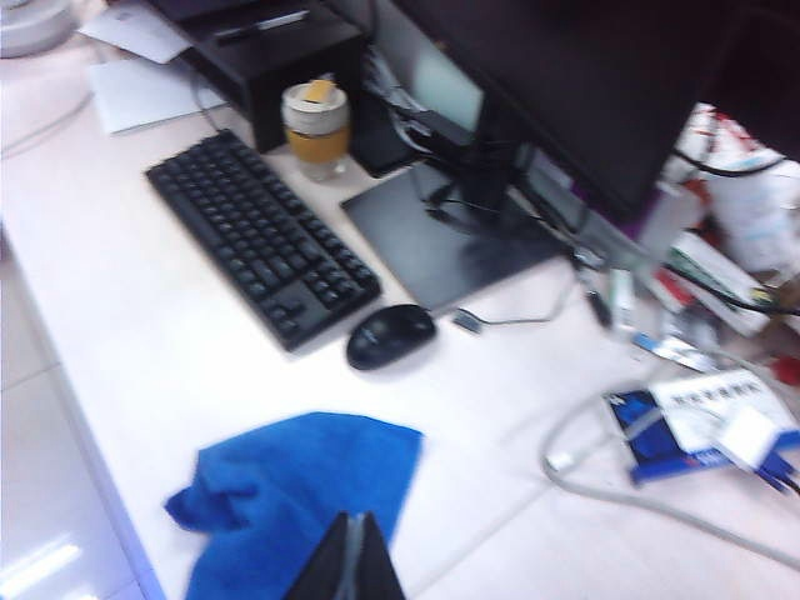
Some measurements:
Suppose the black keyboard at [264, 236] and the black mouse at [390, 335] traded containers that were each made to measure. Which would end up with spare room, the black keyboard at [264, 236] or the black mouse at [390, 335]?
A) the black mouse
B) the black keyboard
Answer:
A) the black mouse
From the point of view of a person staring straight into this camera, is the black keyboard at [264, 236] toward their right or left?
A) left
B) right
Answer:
B) right
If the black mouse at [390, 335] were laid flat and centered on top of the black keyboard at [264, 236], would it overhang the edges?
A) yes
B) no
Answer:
B) no
